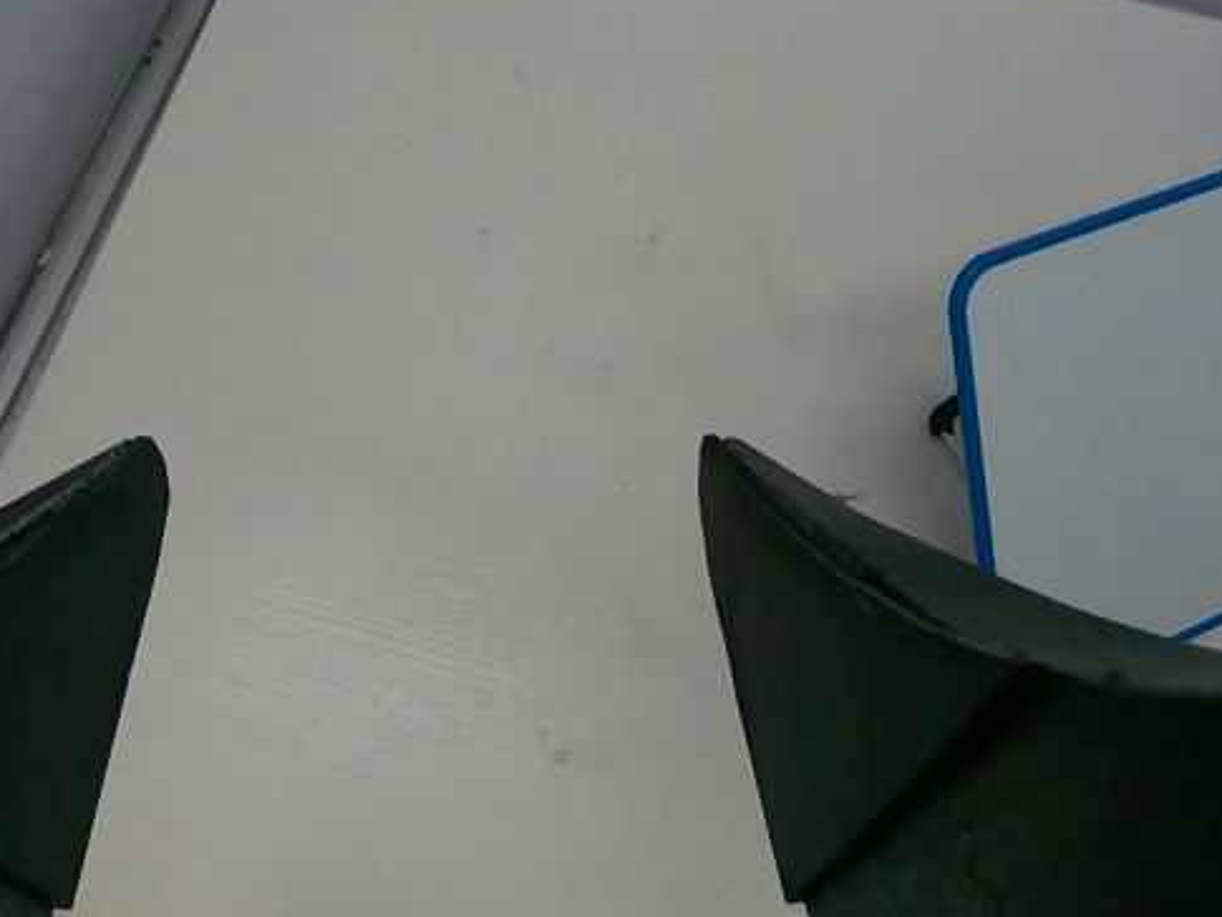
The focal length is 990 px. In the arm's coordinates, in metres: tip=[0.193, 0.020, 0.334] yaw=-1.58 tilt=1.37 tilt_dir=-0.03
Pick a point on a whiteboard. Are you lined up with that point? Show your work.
Whiteboard: at (1114, 333)
Where the gripper would land, going straight down: (396, 726)
Error right in the image ≈ 0.298 m
Error up in the image ≈ 0.151 m
Image right, in the arm's axes = (cos(yaw), sin(yaw)) = (cos(-1.58), sin(-1.58)) = (-0.009, -1.000)
Image up, in the arm's axes = (-sin(yaw), cos(yaw)) = (1.000, -0.009)
Move = error right · image right + error up · image up = 0.298 · (-0.009, -1.000) + 0.151 · (1.000, -0.009) = (0.148, -0.299) m
Goal = tip + move = (0.193, 0.020) + (0.148, -0.299) = (0.341, -0.279) m
Length of the move = √(0.148² + (-0.299)²) = 0.334 m
Lined up (within 0.02 m)? 0.334 ≥ 0.02, so no
